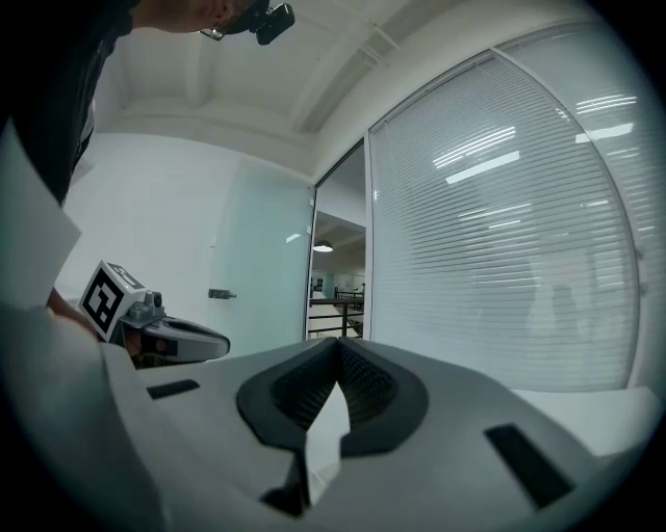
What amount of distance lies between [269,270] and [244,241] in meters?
0.353

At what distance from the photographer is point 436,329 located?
509 millimetres

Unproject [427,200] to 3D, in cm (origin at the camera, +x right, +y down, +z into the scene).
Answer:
(39.8, -26.3, 61.8)

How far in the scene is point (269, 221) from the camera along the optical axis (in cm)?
146.1

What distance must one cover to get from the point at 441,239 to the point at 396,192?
36.2 cm

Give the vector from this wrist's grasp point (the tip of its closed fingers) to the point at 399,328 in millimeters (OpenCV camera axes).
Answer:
(283, 257, 535)

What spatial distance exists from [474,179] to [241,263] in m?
1.632

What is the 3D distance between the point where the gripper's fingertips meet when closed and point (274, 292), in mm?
1441

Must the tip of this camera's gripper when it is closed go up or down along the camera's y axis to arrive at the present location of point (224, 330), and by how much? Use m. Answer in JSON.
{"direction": "down", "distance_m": 0.559}

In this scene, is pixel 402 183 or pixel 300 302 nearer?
pixel 402 183

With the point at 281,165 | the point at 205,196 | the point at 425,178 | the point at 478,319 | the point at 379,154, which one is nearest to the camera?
the point at 478,319

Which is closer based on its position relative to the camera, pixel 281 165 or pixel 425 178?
pixel 425 178

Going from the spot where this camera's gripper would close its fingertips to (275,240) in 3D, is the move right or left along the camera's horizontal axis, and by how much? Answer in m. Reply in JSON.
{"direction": "left", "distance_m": 0.596}

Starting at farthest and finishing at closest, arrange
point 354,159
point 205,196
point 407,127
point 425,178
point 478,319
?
point 354,159, point 205,196, point 407,127, point 425,178, point 478,319

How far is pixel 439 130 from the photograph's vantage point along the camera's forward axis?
1.842 feet

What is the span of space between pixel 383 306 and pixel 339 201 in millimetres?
1950

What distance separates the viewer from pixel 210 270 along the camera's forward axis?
3.687 ft

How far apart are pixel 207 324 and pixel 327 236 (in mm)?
2746

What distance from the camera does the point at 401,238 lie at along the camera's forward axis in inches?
28.07

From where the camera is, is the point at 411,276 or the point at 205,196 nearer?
the point at 411,276

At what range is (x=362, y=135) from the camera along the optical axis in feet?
3.511

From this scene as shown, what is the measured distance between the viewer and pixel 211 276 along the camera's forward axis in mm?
1123

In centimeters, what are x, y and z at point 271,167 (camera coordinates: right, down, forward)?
(-73.2, -101.9, 153.6)

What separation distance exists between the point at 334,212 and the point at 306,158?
2.816 ft

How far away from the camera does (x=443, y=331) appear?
1.591 ft

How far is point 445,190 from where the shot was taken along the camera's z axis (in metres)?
0.547

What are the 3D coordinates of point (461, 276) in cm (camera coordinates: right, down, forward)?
(43.9, 6.2, 47.1)
